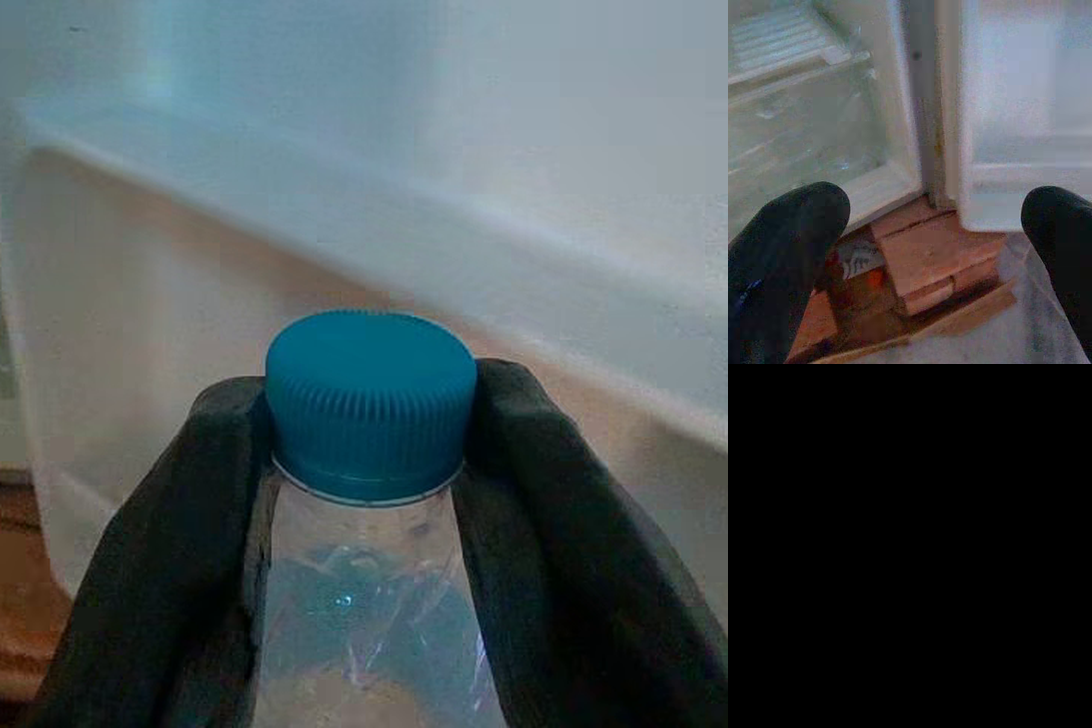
1. Where along the depth axis is the bottle cap @ column 368, row 398, counting from the camera (cm)?
7.6
2. which one is more distant point column 361, row 369 or point column 167, row 276
point column 167, row 276
3. what's the real distance the bottle cap @ column 368, row 398 to point column 599, row 480
[cm]
2.8
4. What's the range from the camera to point column 200, row 463 (cm)?
6.8
5. From point column 372, row 404, how far is point column 361, row 369 (cm)?
0.7
6. How far away does point column 372, row 404 sit from the point where this was shot (cm)?
7.6
